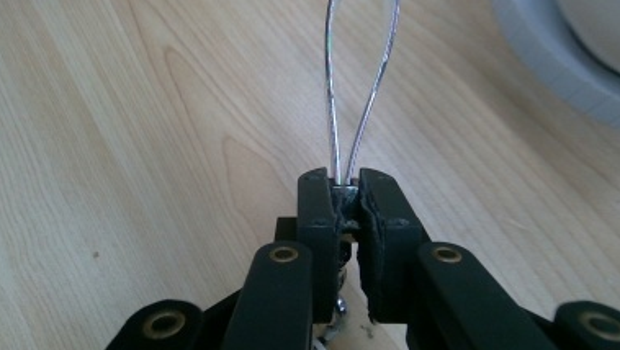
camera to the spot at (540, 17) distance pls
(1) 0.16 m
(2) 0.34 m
1

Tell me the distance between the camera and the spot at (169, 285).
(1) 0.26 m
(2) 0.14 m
2

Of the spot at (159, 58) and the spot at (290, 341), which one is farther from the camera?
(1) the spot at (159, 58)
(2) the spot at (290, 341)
1

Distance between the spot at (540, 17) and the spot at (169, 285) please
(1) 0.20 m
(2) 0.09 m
1

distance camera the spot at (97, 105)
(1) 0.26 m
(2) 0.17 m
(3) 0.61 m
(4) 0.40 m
2

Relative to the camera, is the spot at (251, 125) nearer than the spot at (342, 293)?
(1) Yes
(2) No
2

